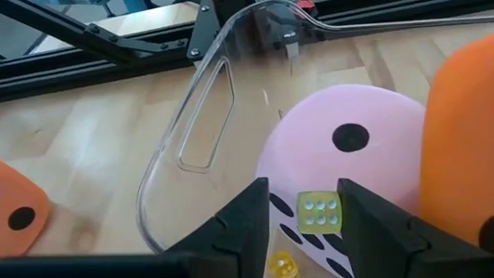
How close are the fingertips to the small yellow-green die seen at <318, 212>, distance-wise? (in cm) 1 cm
